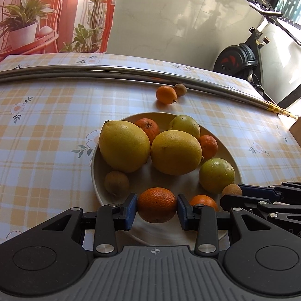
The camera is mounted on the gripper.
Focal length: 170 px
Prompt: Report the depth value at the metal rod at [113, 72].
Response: 0.33 metres

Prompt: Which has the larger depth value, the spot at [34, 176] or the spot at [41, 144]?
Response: the spot at [41, 144]

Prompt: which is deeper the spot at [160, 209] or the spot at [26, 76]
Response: the spot at [26, 76]

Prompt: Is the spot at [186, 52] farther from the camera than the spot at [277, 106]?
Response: yes

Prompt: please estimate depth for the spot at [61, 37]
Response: 0.64 metres

